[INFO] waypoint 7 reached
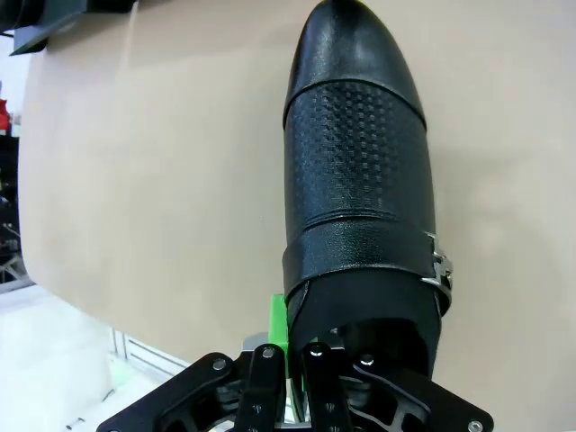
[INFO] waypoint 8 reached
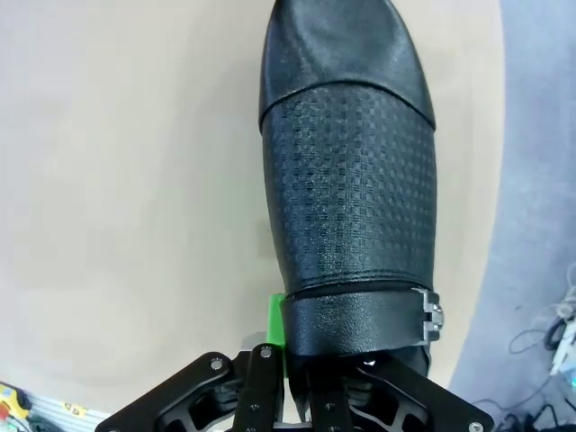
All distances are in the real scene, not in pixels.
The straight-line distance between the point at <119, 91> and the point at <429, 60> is 0.200 m.
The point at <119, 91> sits 0.184 m from the camera.
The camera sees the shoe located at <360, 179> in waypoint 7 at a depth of 0.129 m.
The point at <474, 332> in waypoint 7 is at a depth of 0.196 m.
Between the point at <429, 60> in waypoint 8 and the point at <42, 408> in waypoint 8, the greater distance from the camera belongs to the point at <42, 408> in waypoint 8.
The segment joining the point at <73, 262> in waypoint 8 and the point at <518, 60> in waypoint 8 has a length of 1.422 m.
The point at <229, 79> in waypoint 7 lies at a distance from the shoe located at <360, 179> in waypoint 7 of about 0.169 m.
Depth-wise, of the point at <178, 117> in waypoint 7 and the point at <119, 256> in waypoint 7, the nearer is the point at <178, 117> in waypoint 7.
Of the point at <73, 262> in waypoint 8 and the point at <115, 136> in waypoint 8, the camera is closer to the point at <115, 136> in waypoint 8.
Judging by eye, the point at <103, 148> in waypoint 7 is 0.309 m from the camera.
